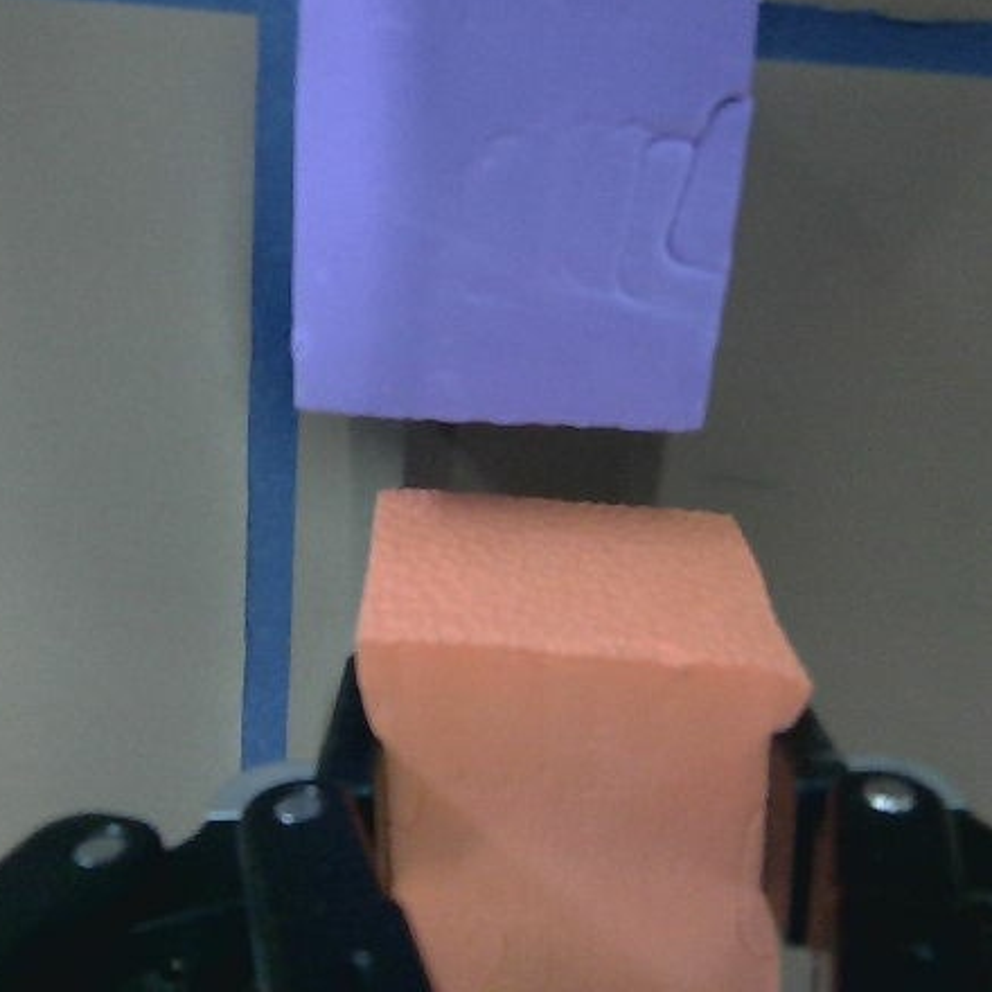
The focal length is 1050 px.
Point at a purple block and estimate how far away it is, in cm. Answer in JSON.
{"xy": [517, 190], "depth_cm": 14.3}
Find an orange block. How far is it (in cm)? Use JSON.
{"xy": [576, 702], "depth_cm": 13.5}
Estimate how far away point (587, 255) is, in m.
0.145
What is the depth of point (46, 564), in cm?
22.1
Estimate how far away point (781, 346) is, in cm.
20.9
